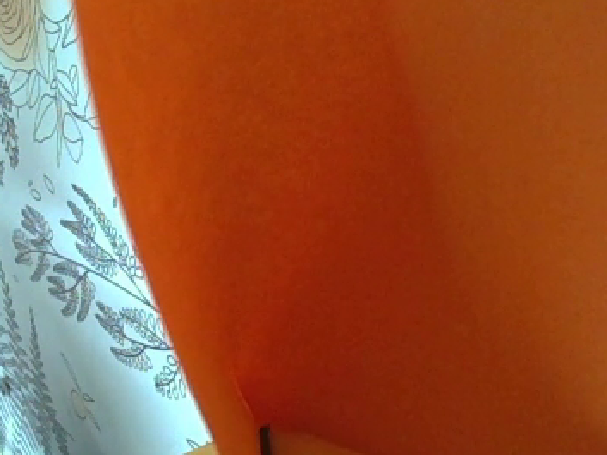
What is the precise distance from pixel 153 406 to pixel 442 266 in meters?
0.080

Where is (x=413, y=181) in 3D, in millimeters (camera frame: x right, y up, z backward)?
(12, 5, -72)

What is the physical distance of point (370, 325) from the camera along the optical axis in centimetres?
8.1

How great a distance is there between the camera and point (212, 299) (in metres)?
0.088

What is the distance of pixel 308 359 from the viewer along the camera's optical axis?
0.088 m

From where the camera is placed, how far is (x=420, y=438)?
0.079 metres

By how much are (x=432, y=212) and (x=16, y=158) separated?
12.1 centimetres

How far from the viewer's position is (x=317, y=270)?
0.084 meters

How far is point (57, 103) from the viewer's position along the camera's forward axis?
13.1 cm

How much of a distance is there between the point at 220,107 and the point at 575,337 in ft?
0.152

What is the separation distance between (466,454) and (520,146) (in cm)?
3.5

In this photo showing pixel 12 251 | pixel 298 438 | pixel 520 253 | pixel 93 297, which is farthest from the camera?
pixel 12 251

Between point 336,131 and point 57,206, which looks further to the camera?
point 57,206

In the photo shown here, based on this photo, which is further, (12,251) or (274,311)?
(12,251)

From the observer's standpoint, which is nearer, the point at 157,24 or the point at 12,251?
the point at 157,24

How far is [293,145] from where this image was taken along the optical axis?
8.0cm

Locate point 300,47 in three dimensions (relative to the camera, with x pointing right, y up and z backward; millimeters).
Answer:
(0, 20, -76)

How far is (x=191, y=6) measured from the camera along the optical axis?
0.076 metres

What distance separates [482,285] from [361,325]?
0.69 inches

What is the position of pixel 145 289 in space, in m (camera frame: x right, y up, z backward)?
(-0.029, -0.011, -0.122)

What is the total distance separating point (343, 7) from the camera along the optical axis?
0.071m

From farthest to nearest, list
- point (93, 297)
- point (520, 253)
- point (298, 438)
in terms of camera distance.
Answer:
point (93, 297) > point (298, 438) > point (520, 253)
